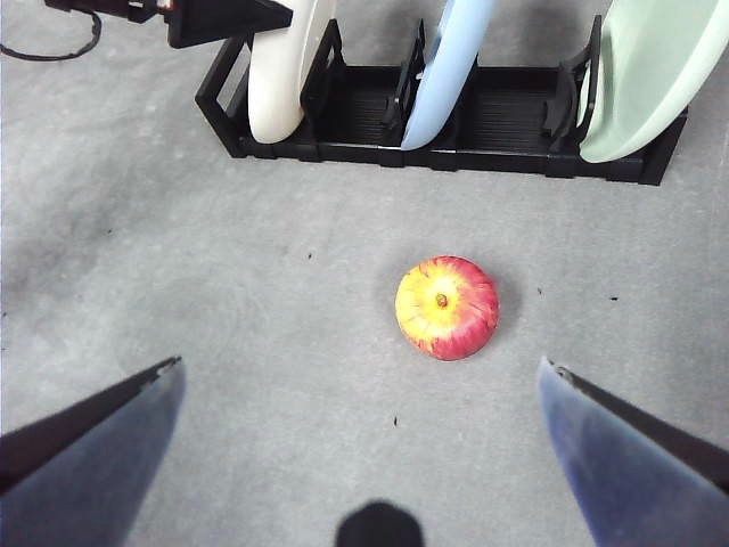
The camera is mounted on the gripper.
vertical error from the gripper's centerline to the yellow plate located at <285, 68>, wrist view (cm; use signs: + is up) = +7.5
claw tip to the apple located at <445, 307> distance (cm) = 21.6
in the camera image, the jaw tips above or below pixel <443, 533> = above
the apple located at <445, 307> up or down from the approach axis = down
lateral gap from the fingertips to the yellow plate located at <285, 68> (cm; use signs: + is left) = +6.5
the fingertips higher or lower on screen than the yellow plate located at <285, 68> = lower
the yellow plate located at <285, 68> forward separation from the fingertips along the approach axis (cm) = 29.9
